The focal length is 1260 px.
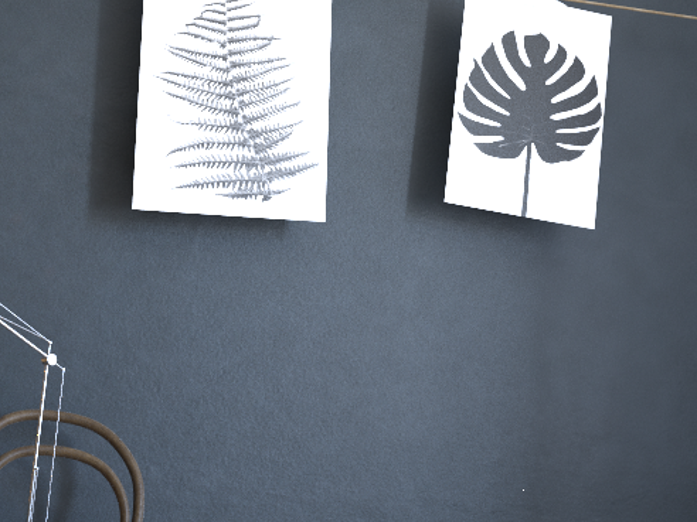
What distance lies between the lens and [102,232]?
292 centimetres

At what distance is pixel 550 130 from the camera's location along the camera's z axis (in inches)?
127

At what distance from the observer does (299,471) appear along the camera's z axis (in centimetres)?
298

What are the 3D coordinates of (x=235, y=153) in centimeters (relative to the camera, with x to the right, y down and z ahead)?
(-27, -25, 297)

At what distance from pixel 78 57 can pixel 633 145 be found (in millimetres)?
1477

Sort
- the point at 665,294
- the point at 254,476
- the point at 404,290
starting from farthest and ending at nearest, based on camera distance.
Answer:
the point at 665,294 → the point at 404,290 → the point at 254,476

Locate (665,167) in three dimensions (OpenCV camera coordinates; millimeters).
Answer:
(831, -246, 3450)

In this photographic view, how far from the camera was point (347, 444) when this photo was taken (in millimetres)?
3034

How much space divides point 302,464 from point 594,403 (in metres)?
0.79

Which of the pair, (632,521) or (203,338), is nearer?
(203,338)

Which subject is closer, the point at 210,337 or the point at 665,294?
the point at 210,337

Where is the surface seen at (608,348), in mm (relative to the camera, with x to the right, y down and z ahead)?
(659, 226, 3304)

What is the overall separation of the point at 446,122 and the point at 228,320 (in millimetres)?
779

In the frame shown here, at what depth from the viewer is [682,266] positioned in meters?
3.41

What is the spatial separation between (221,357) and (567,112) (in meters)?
1.08

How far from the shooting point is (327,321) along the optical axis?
3.07 m

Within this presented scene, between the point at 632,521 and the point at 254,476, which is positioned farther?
the point at 632,521

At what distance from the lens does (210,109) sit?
2965 mm

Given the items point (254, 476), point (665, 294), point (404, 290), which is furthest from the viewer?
point (665, 294)

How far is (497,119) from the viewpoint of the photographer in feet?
10.5

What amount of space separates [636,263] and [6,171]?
1.63 m

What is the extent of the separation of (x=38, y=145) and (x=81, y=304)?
393 mm

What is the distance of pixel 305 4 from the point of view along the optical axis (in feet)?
10.1
